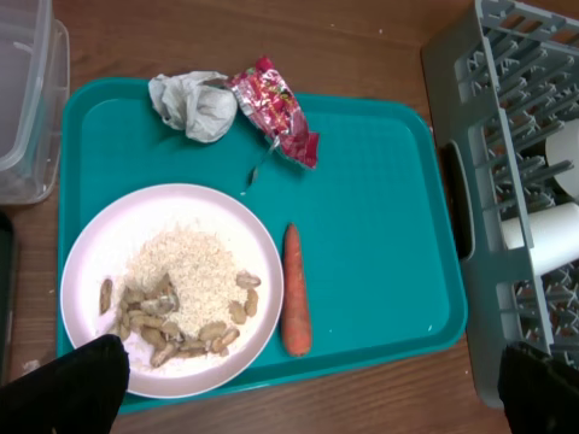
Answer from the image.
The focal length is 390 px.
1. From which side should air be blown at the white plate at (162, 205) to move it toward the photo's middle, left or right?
left
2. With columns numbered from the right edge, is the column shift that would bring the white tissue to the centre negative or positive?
negative
